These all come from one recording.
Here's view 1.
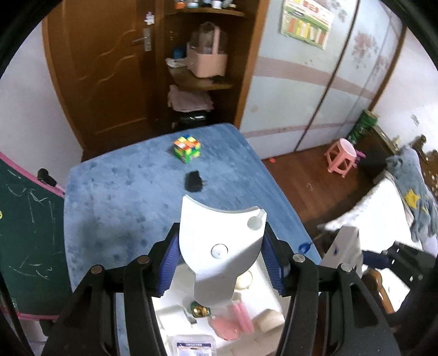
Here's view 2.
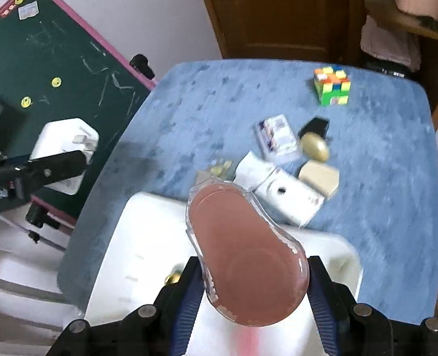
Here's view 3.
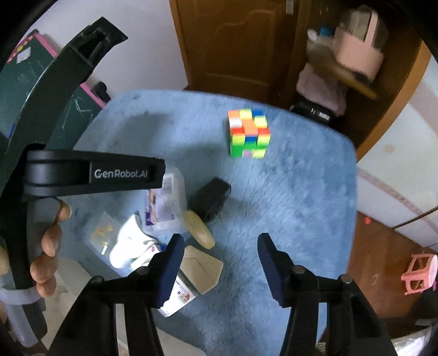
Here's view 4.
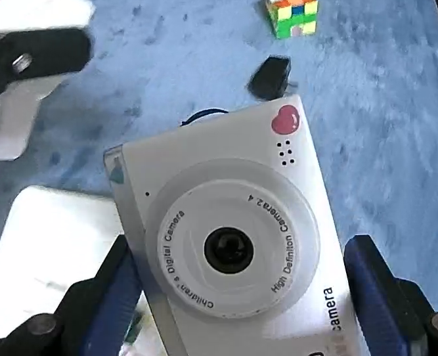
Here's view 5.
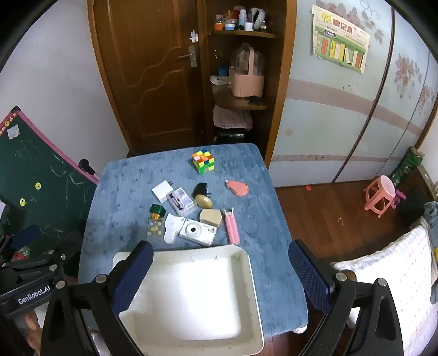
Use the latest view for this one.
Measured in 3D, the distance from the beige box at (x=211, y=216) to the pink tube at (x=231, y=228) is 0.063 m.
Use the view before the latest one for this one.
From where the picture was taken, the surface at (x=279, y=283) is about 0.096 m away.
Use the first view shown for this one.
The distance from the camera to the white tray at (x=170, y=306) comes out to 0.278 m.
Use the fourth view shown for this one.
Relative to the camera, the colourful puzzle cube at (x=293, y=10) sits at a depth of 0.464 m.
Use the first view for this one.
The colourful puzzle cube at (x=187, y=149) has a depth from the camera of 0.454 m.
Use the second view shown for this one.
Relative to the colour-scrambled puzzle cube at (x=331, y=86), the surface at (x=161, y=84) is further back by 0.239 m.
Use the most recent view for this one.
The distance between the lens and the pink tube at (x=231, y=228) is 0.431 m.
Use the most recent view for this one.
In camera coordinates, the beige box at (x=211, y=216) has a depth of 0.448 m.
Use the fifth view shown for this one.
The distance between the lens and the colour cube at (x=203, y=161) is 0.525 m.
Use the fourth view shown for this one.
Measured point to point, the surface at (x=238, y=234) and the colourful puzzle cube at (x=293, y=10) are 0.435 m apart.
